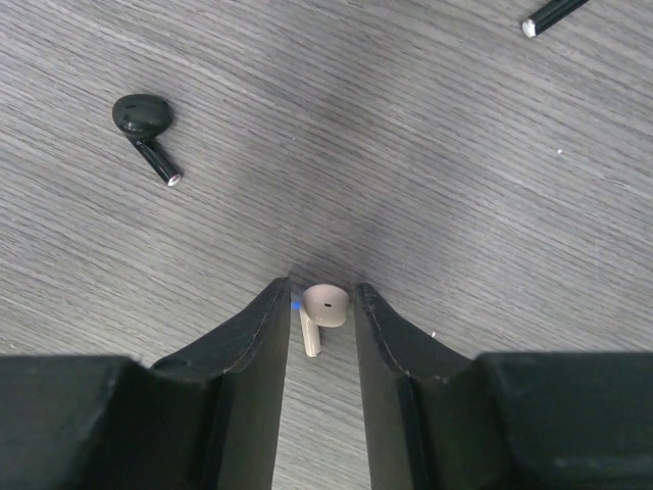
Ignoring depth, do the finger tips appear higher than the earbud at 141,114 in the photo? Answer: No
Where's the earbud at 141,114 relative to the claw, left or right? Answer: Left
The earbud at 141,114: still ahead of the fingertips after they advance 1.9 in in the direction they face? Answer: No
